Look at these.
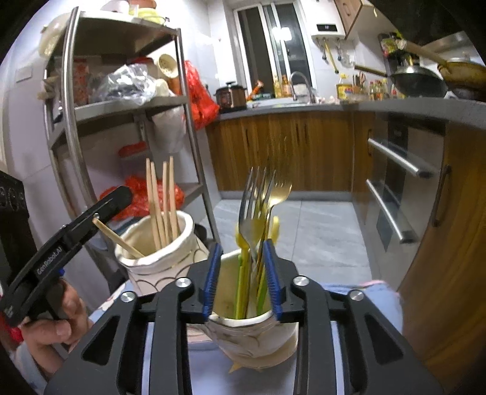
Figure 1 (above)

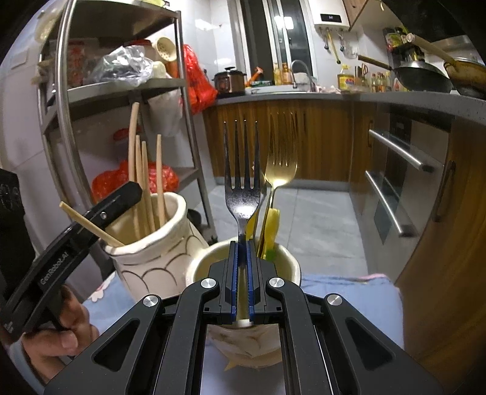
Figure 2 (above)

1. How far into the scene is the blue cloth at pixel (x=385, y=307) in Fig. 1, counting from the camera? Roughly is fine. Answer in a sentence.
The blue cloth at pixel (x=385, y=307) in Fig. 1 sits 169 mm from the camera.
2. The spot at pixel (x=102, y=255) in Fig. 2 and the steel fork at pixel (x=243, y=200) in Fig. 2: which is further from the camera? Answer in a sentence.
Seen from the camera, of the spot at pixel (x=102, y=255) in Fig. 2 and the steel fork at pixel (x=243, y=200) in Fig. 2 the further one is the spot at pixel (x=102, y=255) in Fig. 2.
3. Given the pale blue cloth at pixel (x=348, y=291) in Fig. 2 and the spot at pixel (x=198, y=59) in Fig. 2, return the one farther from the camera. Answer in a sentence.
Of the pale blue cloth at pixel (x=348, y=291) in Fig. 2 and the spot at pixel (x=198, y=59) in Fig. 2, the one sitting further away is the spot at pixel (x=198, y=59) in Fig. 2.
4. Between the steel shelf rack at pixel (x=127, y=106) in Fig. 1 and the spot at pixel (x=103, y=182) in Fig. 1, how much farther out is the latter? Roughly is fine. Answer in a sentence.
The extra depth of the spot at pixel (x=103, y=182) in Fig. 1 over the steel shelf rack at pixel (x=127, y=106) in Fig. 1 is 258 mm.
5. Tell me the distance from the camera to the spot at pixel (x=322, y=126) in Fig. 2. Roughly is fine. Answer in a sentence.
The estimated depth of the spot at pixel (x=322, y=126) in Fig. 2 from the camera is 1215 mm.
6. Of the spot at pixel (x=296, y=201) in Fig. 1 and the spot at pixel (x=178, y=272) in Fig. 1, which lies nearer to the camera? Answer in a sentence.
Between the spot at pixel (x=296, y=201) in Fig. 1 and the spot at pixel (x=178, y=272) in Fig. 1, the one more in the foreground is the spot at pixel (x=178, y=272) in Fig. 1.
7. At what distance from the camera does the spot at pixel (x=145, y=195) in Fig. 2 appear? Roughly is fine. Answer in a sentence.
The distance from the camera to the spot at pixel (x=145, y=195) in Fig. 2 is 158 mm.
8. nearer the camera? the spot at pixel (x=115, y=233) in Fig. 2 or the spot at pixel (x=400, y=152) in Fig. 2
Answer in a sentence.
Comparing the spot at pixel (x=115, y=233) in Fig. 2 with the spot at pixel (x=400, y=152) in Fig. 2, the nearer to the camera is the spot at pixel (x=115, y=233) in Fig. 2.
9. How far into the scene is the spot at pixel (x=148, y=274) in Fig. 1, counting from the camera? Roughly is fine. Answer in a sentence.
The depth of the spot at pixel (x=148, y=274) in Fig. 1 is 128 mm.
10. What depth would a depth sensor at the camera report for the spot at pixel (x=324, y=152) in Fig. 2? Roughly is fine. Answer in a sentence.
In camera coordinates, the spot at pixel (x=324, y=152) in Fig. 2 has a depth of 1306 mm.
